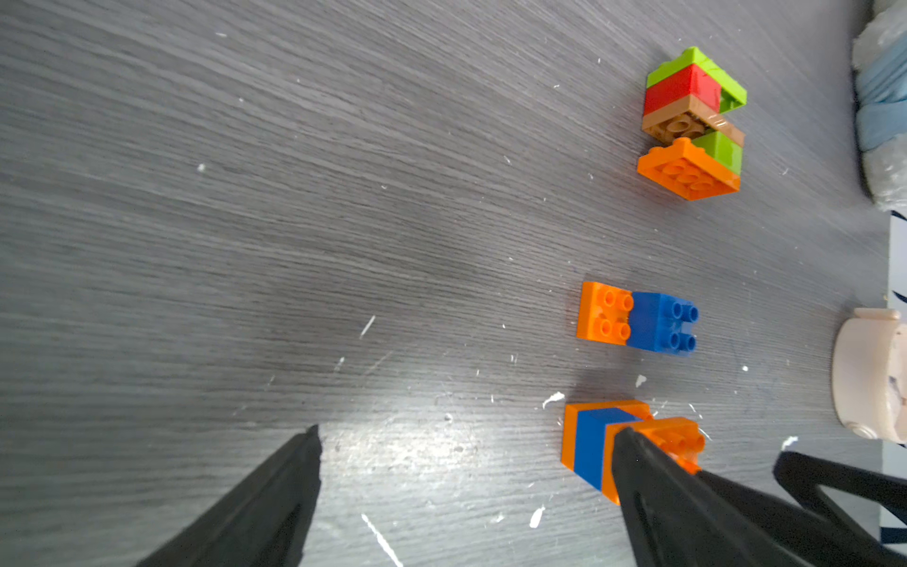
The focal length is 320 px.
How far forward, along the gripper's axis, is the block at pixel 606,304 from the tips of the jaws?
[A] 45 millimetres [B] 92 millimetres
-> [B] 92 millimetres
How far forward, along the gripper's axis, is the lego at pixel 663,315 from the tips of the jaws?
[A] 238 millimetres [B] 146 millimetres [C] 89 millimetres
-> [C] 89 millimetres
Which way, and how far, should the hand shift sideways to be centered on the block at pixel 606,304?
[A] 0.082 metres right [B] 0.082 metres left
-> [A] 0.082 metres right
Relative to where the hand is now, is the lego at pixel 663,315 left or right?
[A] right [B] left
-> [A] right
